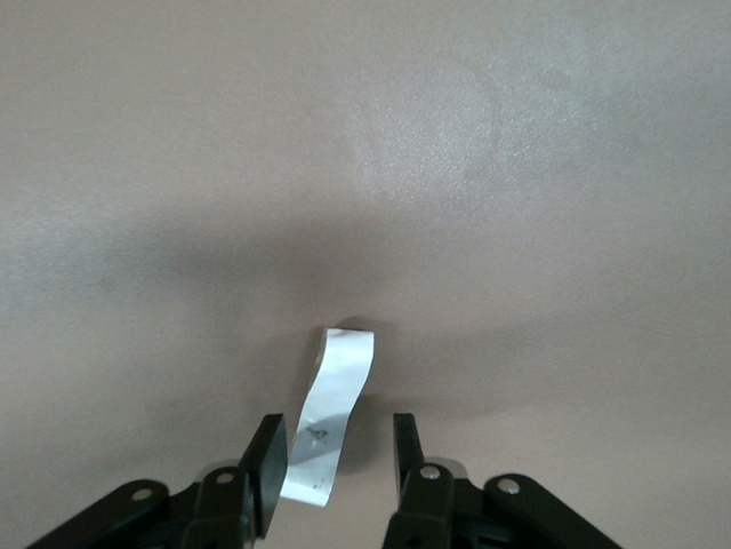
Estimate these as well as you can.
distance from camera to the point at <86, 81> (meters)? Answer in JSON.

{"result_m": 0.154}

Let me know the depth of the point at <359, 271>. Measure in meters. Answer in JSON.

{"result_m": 0.168}

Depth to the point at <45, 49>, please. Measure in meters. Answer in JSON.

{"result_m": 0.152}

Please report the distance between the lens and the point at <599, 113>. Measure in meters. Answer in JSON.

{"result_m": 0.160}

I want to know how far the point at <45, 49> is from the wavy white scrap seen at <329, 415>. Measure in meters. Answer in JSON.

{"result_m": 0.163}

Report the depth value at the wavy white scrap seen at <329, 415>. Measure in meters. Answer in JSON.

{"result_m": 0.162}

